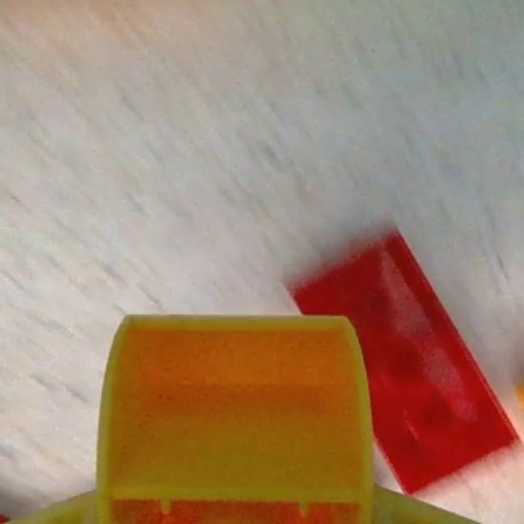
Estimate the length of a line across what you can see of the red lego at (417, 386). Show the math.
Actual span ≈ 6.1 cm
Edges: (343, 257), (463, 467)
Apparent span = sqrt((463 - 343)^2 + (467 - 257)^2) = 242 px
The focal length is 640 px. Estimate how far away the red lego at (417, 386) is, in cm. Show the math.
Depth = focal length * actual span / apparent span = 640 * 6.1 / 242 = 16.1 cm
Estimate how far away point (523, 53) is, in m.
0.176
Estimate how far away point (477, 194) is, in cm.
17.9
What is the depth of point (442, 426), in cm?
16.2
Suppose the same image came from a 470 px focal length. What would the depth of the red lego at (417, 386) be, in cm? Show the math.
Depth = focal length * actual span / apparent span = 470 * 6.1 / 242 = 11.8 cm
